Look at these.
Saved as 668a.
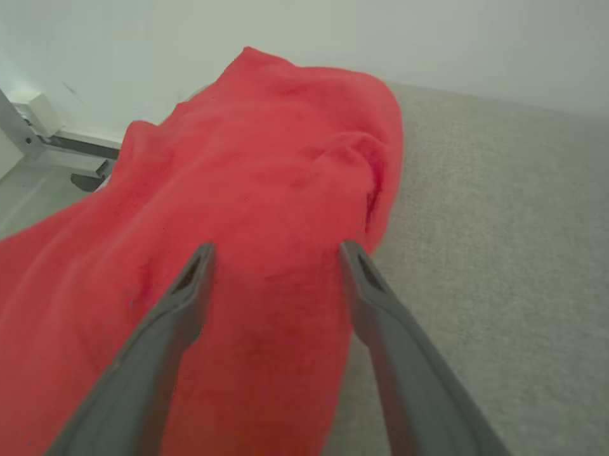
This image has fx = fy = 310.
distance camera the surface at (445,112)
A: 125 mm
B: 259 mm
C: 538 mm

B

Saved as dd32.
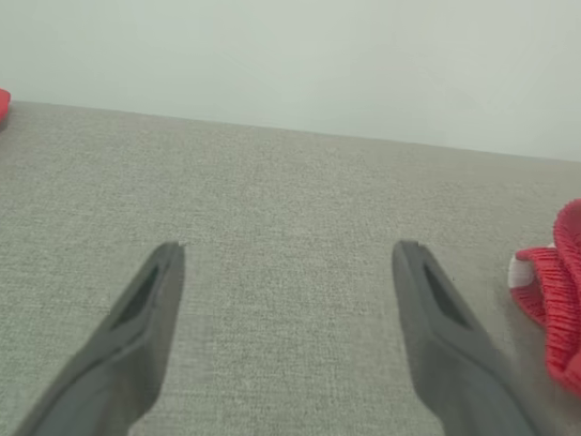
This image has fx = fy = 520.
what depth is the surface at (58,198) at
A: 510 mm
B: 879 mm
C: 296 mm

C

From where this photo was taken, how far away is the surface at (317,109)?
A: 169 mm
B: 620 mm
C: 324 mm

B

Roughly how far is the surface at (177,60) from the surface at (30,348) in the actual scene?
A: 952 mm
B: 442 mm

B

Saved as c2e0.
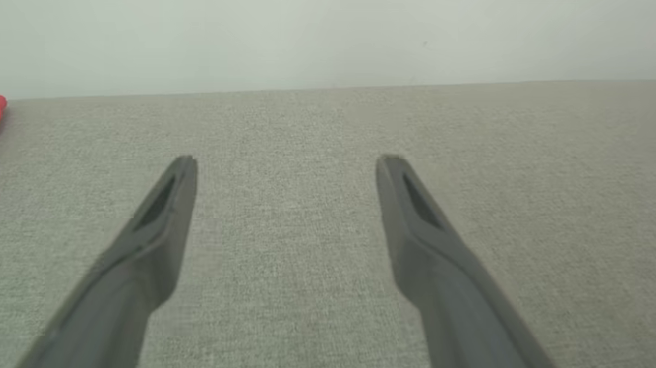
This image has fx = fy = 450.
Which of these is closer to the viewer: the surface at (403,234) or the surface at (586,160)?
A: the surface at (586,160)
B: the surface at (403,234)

B

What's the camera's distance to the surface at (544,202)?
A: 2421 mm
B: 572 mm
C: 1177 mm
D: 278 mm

D

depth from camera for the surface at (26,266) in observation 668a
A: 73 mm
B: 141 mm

B

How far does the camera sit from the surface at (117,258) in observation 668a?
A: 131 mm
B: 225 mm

A

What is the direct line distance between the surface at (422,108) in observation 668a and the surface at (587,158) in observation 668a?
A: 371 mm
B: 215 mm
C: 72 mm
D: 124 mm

D

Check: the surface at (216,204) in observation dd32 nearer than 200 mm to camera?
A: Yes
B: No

B

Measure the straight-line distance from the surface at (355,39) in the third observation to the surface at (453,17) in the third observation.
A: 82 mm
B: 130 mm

B

